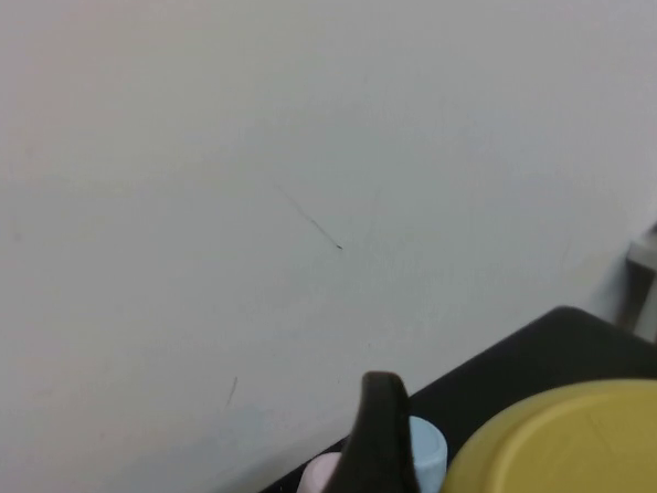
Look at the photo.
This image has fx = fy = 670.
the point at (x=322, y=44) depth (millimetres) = 479
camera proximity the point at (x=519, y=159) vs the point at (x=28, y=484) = point at (x=28, y=484)
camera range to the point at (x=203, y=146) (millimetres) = 449
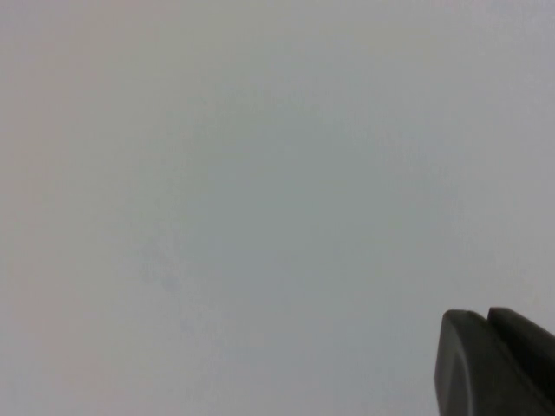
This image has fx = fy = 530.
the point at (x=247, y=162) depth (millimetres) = 347
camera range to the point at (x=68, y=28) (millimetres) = 356
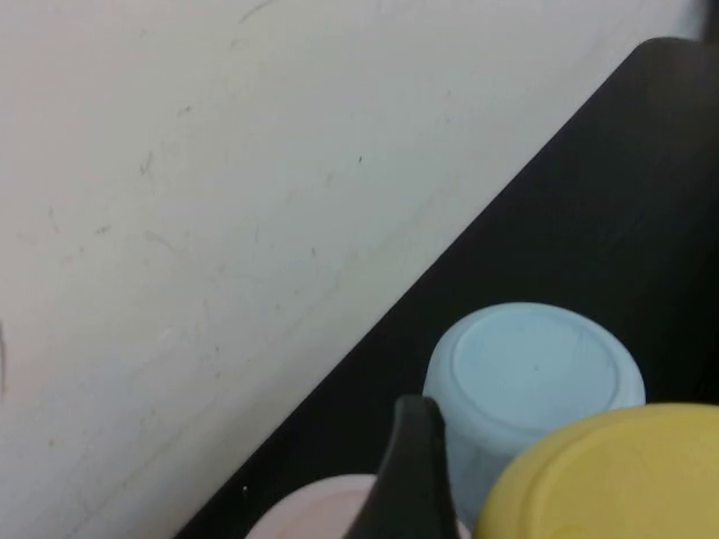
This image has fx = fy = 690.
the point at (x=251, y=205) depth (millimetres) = 284
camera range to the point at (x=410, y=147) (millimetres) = 368
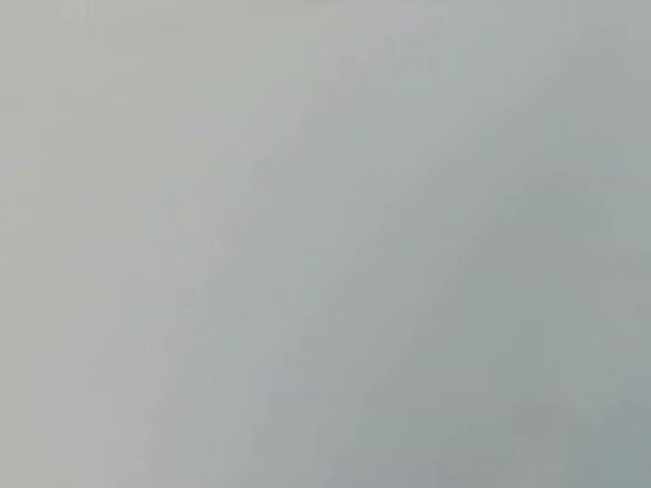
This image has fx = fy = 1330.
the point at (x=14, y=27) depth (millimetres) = 298
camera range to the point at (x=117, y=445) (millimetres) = 340
